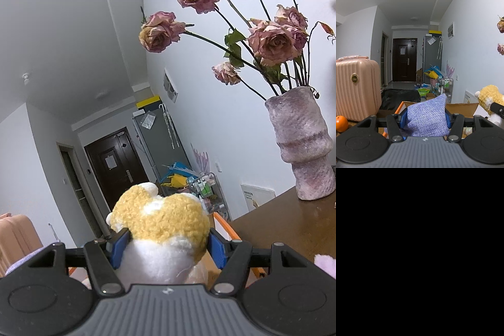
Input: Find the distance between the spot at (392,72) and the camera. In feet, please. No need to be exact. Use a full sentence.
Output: The picture puts the spot at (392,72) at a depth of 15 feet.
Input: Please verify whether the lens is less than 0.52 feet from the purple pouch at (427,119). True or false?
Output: true
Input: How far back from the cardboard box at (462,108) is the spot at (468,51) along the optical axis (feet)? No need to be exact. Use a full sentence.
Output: Subtracting the depth of the cardboard box at (462,108) from that of the spot at (468,51) gives 3 feet.
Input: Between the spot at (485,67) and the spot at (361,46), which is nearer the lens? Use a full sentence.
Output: Out of the spot at (361,46) and the spot at (485,67), closest to the camera is the spot at (485,67).
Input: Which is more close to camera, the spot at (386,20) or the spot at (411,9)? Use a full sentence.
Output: Checking the spot at (386,20) against the spot at (411,9), the one with less depth is the spot at (411,9).
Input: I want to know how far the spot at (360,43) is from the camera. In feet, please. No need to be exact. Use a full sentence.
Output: The camera is separated from the spot at (360,43) by 7 feet.
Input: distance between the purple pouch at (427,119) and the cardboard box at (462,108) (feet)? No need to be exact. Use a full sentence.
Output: The straight-line distance between the purple pouch at (427,119) and the cardboard box at (462,108) is 1 foot.
